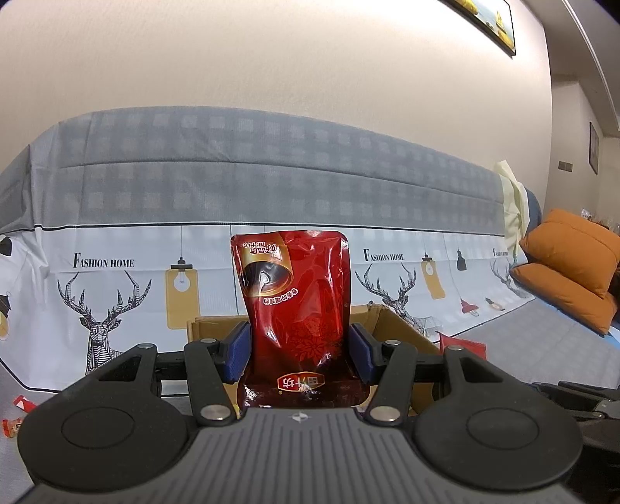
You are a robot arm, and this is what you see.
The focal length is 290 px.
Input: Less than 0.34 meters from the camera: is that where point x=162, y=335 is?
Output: No
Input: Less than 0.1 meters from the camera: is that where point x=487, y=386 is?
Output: Yes
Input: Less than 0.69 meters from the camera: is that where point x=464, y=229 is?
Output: No
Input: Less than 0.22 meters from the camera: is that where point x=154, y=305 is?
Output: No
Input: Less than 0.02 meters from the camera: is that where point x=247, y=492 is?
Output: No
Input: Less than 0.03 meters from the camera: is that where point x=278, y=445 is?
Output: No
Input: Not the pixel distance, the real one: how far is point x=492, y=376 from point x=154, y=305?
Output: ~0.502 meters
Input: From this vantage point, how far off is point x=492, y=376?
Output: ~0.071 meters
